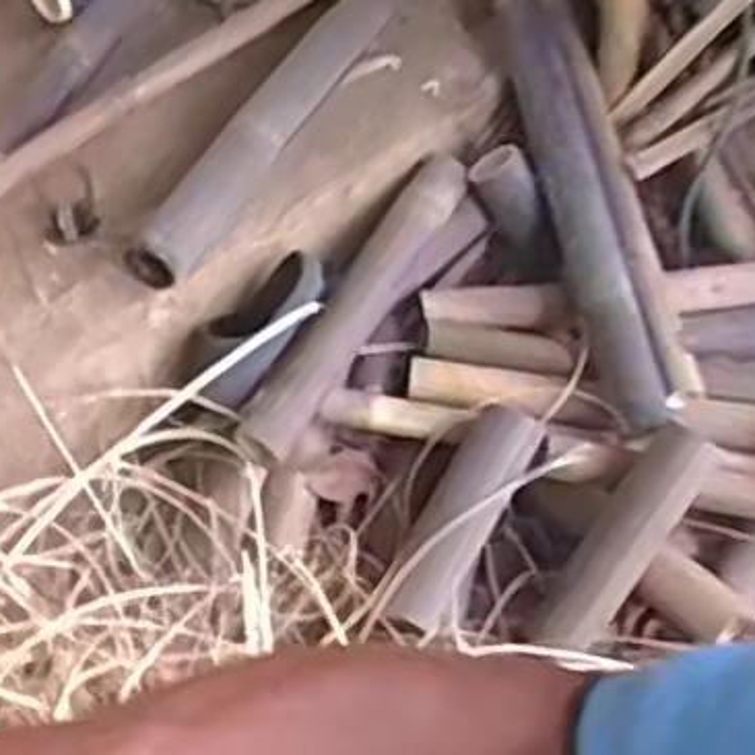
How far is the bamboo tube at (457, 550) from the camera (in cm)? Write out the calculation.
Edges: (517, 411), (401, 622)
True size: about 30.4 cm
Apparent size = sqrt((517 - 401)^2 + (622 - 411)^2) = 241 px
Focal length: about 1280 px
Distance from the camera = focal length * true size / apparent size = 1280 * 30.4 / 241 = 161.5 cm
